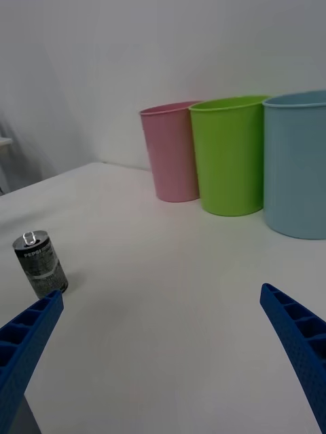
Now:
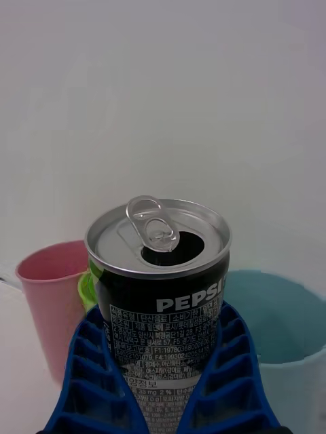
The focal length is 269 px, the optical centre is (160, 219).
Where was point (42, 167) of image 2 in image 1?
[148, 46]
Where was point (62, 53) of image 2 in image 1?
out of view
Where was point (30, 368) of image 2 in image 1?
[142, 197]
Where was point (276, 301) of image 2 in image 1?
out of view
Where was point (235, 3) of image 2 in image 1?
out of view
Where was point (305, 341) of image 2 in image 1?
out of view
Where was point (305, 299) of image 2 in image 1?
out of view
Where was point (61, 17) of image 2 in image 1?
out of view
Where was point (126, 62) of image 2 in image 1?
out of view
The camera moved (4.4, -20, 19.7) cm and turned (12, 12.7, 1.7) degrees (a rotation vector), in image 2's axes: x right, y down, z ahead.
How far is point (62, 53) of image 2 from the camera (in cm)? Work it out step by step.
In image 1: out of view, so can't triangulate
Depth ≈ 44.9 cm
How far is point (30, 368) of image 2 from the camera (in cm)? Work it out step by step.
In image 1: (142, 197)
Lens distortion: too large to triangulate
Depth ≈ 52.4 cm
